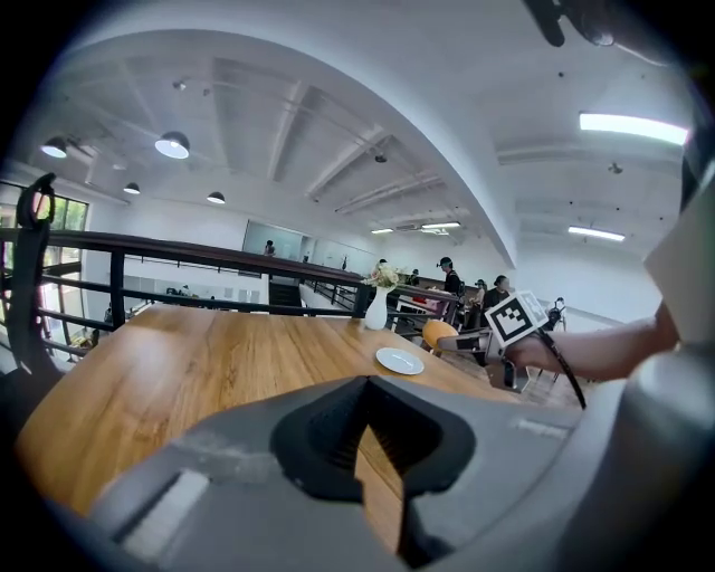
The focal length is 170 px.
<question>How much extra depth does pixel (363, 331) have over the plate near (398, 359)? [inches]</question>
<answer>About 8.4 inches.</answer>
<question>Estimate how far from the lens pixel (265, 260) is. [inches]</question>
<answer>Around 27.1 inches.</answer>
<question>What's the z-distance of the roll near (438, 333) from the camera? [inches]</question>
<answer>14.2 inches.</answer>
<question>how far away is pixel (265, 260) from the plate near (398, 359)
[inches]</question>
<answer>About 26.5 inches.</answer>
<question>Farther one, pixel (350, 315) or pixel (417, 257)?</question>
<answer>Farther: pixel (417, 257)</answer>
